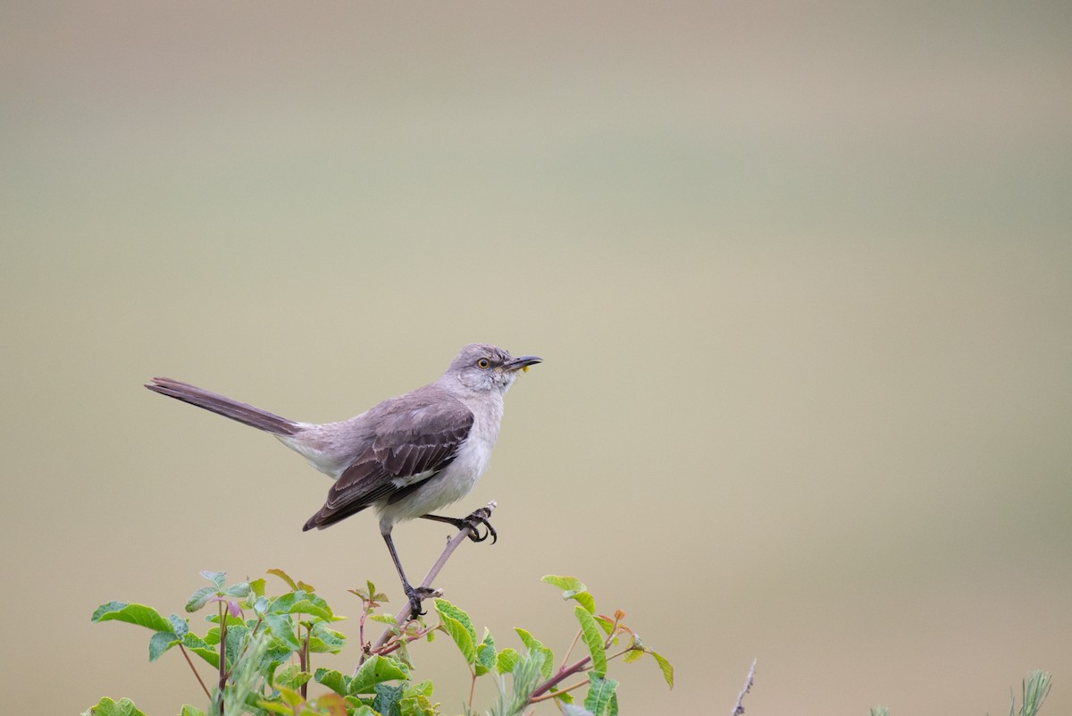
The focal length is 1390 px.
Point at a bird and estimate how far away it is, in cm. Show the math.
Pixel: (396, 446)
Opposite edges: (148, 388), (492, 442)
Size in the image = √((492 − 148)² + (442 − 388)²) = 348 px
Physical size ≈ 18.5 cm
Distance = focal length × physical size / size in the image = 1390 × 18.5 / 348 = 73.9 cm
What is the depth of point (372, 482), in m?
0.707
